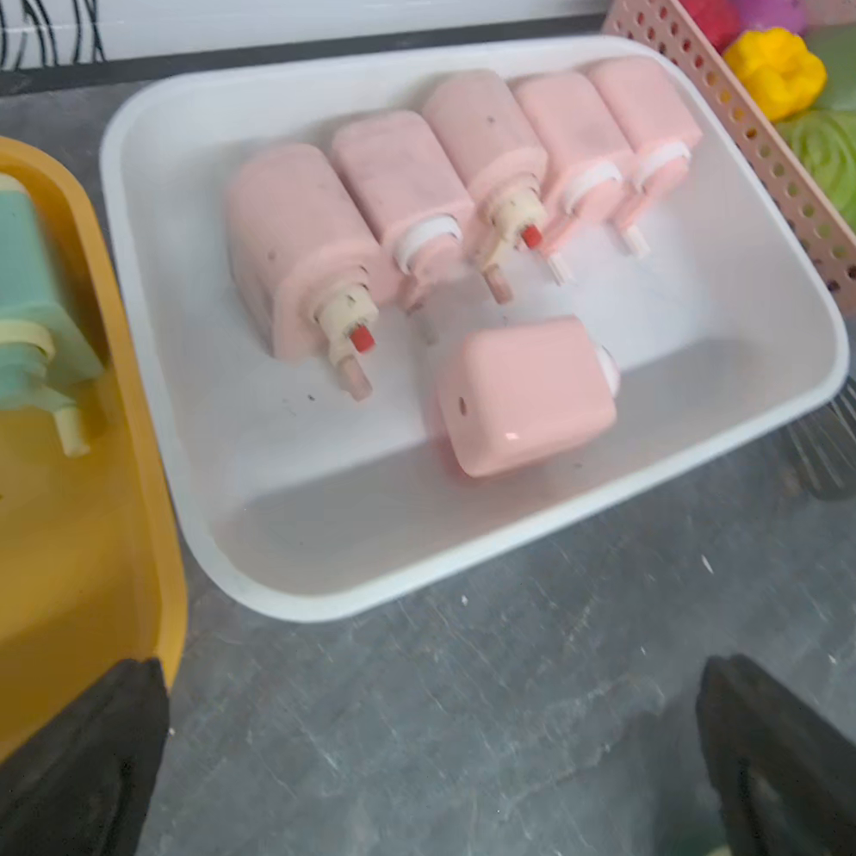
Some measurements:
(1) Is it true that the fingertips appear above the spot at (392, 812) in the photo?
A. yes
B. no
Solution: A
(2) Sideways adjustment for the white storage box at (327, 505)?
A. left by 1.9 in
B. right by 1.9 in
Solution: A
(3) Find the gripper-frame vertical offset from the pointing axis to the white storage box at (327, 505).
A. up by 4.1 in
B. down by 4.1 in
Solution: B
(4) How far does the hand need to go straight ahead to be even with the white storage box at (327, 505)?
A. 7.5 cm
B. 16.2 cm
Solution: B
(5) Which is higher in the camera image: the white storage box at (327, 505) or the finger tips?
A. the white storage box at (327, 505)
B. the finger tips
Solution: A
